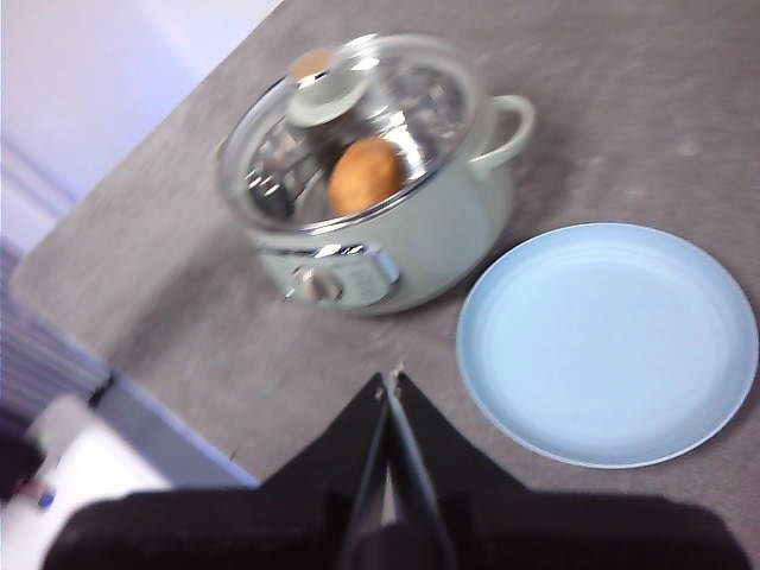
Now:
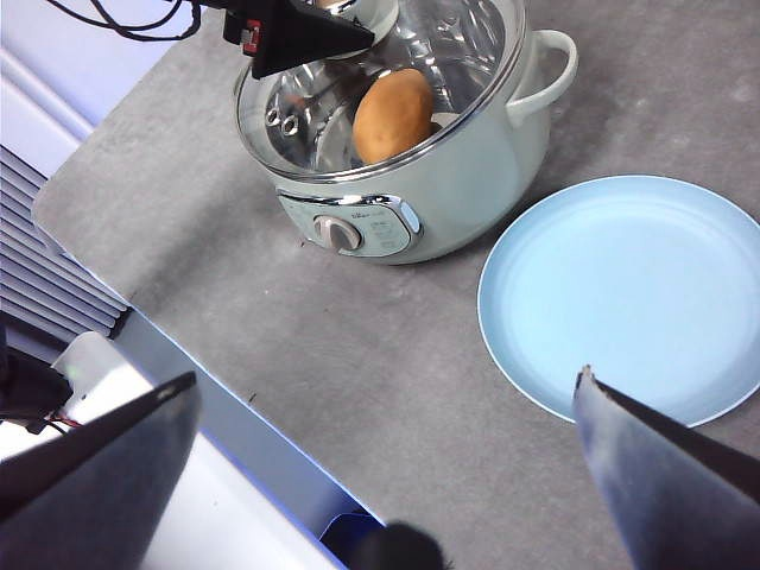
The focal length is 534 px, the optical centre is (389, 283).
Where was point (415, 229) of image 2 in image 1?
[393, 278]
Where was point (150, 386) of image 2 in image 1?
[126, 451]
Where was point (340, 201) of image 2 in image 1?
[319, 252]
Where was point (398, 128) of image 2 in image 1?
[371, 187]
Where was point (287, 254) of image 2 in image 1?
[268, 312]
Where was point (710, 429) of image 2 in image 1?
[690, 459]
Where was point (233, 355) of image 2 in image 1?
[213, 415]
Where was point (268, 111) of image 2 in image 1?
[248, 175]
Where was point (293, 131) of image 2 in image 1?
[271, 191]
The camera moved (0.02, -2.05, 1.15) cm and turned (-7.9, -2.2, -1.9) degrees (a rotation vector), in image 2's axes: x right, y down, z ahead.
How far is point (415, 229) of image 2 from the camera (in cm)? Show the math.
Same point in image 1: (393, 278)
Lens distortion: small
With the camera's turn undone = (393, 278) rotated by (7.9, 2.2, 1.9) degrees = (415, 204)
Disparity in y = 204 - 229 = -25 px
Pixels from centre = 204 - 283 = -79 px
Depth = (focal length * move down - pixels from centre * move ahead) / disparity = (534 * (-2.05) - (-79) * 1.15) / (-25) = (-1094.7 - (-90.85)) / (-25) = -1003.85 / (-25) = 40.2 cm
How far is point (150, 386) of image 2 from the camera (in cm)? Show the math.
Same point in image 1: (126, 451)
Lens distortion: small
With the camera's turn undone = (126, 451) rotated by (7.9, 2.2, 1.9) degrees = (155, 363)
Disparity in y = 363 - 386 = -23 px
Pixels from centre = 363 - 283 = 80 px
Depth = (focal length * move down - pixels from centre * move ahead) / disparity = (534 * (-2.05) - 80 * 1.15) / (-23) = (-1094.7 - 92) / (-23) = -1186.7 / (-23) = 51.6 cm
